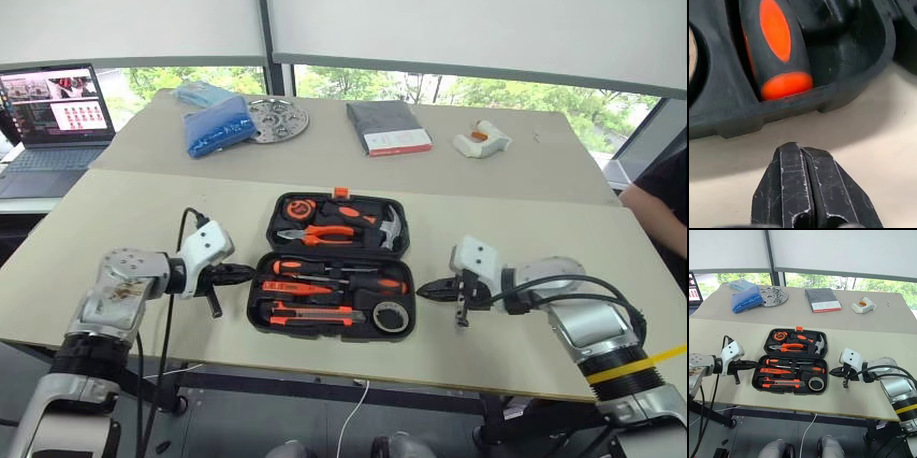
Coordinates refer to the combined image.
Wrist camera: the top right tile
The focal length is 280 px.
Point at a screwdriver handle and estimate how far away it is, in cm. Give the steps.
Pixel: (769, 36)
Edge pixels: (745, 41), (800, 28)
Size in the image = √((800 − 745)² + (41 − 28)²) = 57 px
True size ≈ 2.5 cm
Depth = focal length × true size / size in the image = 280 × 2.5 / 57 = 12.3 cm
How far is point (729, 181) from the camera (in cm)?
12.1
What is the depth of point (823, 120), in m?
0.132
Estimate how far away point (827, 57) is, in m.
0.138
